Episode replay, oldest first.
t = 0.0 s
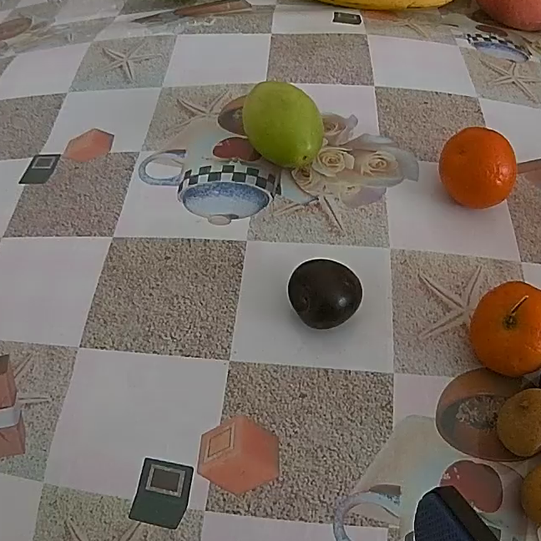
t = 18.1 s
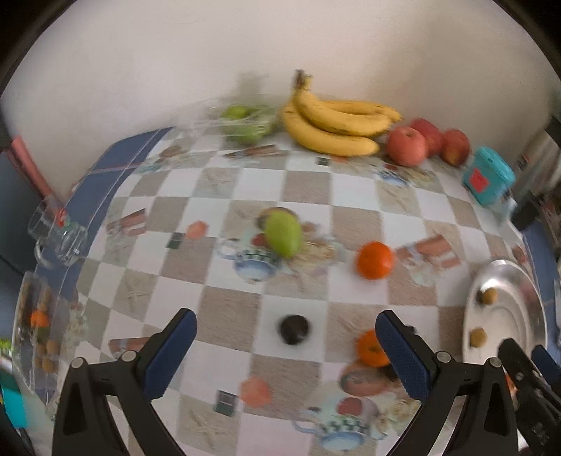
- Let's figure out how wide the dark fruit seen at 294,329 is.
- 0.030 m
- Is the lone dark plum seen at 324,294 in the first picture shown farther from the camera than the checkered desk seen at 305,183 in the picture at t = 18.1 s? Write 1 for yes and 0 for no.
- 0
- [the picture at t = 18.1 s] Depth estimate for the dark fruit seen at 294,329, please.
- 0.177 m
